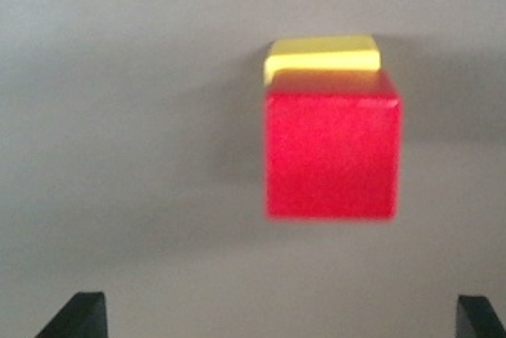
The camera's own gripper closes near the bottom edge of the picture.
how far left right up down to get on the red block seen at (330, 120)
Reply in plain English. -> Pointing the fingers straight at the red block seen at (330, 120) calls for a shift of 1 centimeter to the right and 5 centimeters up.
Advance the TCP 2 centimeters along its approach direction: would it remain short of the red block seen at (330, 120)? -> yes
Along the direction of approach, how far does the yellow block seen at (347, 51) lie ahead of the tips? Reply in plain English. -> Depth-wise, along the approach, the yellow block seen at (347, 51) lies in front of the fingers by 11 centimeters.
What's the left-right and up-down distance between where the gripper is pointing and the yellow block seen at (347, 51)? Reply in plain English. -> Aligning the claw with the yellow block seen at (347, 51) in the gripper frame takes 2 centimeters to the right and 8 centimeters up.
